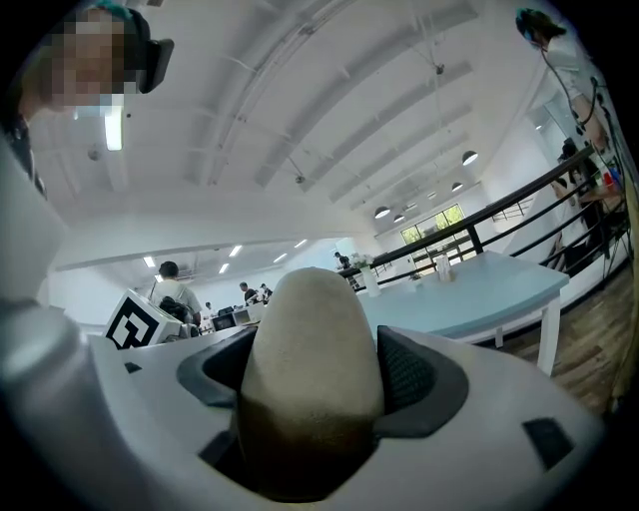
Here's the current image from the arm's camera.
Say the depth of point x=308, y=135.
2.39 metres

Range to point x=415, y=159?
4.23 metres

the depth at point x=272, y=349?
0.08 metres

